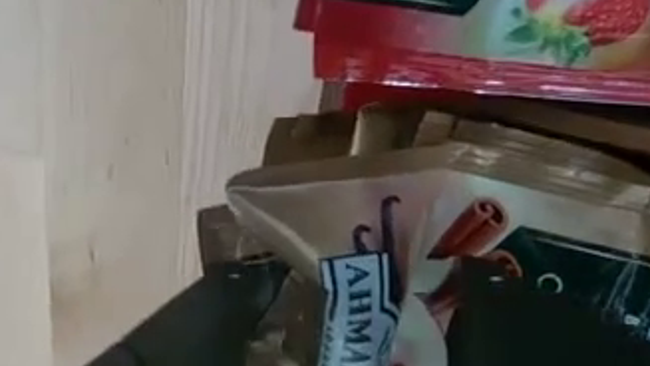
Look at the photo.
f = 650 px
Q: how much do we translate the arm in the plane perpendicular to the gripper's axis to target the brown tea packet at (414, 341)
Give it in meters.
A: 0.010 m right, 0.005 m down
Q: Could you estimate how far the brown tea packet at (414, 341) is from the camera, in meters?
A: Approx. 0.101 m
